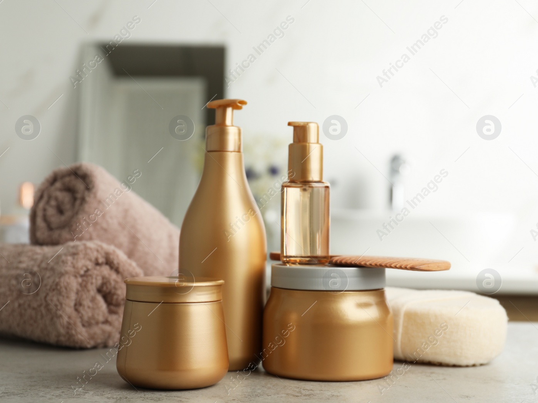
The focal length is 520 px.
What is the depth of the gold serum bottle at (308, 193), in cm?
46.2
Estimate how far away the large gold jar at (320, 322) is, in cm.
42.0
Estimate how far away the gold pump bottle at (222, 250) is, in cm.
45.7
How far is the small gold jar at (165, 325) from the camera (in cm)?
37.9
